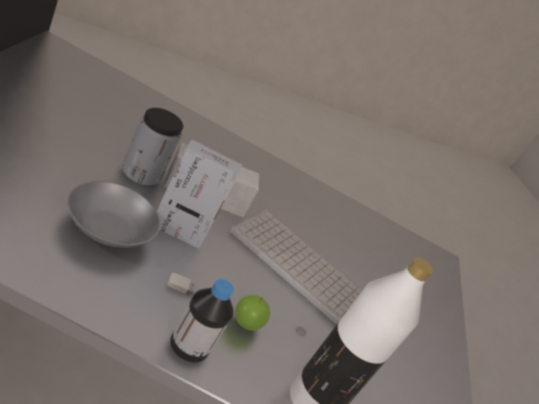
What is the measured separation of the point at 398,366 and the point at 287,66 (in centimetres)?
261.3

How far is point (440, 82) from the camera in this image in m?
3.840

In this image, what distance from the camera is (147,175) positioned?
4.018ft

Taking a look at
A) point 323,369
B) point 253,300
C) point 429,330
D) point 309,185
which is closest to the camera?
point 323,369

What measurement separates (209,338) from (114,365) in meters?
0.830

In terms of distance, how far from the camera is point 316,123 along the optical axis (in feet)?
11.456

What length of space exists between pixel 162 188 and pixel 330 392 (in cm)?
54.4

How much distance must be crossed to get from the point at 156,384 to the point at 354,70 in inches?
97.37

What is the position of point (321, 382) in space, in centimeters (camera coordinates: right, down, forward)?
(7.7, 26.8, 93.7)

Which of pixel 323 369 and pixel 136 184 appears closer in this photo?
pixel 323 369

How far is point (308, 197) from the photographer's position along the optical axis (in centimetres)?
150.5

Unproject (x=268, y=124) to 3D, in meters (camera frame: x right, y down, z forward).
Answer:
(-0.006, -0.391, 3.199)

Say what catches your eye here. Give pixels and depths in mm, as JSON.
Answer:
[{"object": "bottle", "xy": [363, 338], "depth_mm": 878}, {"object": "bowl", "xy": [113, 214], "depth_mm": 1130}]

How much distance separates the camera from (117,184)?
3.756 ft

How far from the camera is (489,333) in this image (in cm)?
261.8

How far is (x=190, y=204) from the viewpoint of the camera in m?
1.123

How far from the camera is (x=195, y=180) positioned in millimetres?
1096

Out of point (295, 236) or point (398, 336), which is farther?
point (295, 236)
